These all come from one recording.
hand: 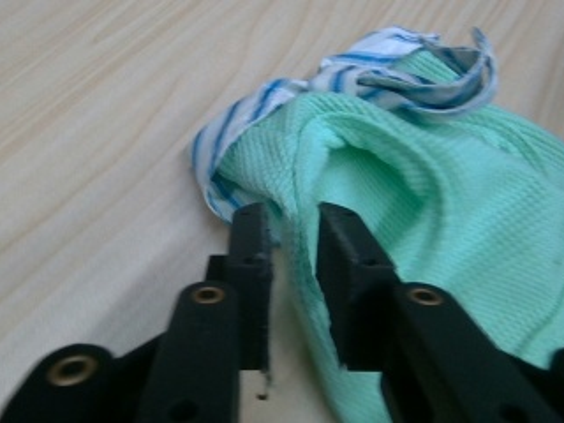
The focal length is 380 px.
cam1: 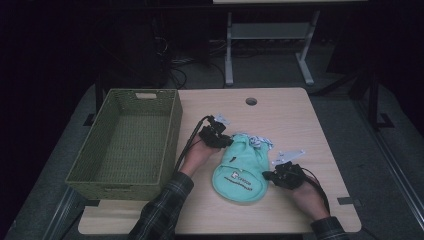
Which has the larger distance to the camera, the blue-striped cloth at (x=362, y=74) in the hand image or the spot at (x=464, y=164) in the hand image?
the blue-striped cloth at (x=362, y=74) in the hand image
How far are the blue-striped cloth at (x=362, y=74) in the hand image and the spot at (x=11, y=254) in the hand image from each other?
0.16 meters
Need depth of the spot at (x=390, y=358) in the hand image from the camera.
0.07 meters
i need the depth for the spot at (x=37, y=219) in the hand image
0.14 meters
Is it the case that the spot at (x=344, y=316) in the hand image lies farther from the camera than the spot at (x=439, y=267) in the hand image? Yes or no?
no
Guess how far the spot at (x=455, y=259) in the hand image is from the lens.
0.13 meters
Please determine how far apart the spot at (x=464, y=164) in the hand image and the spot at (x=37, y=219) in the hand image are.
0.16 meters
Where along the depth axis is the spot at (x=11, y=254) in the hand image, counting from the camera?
0.14 meters
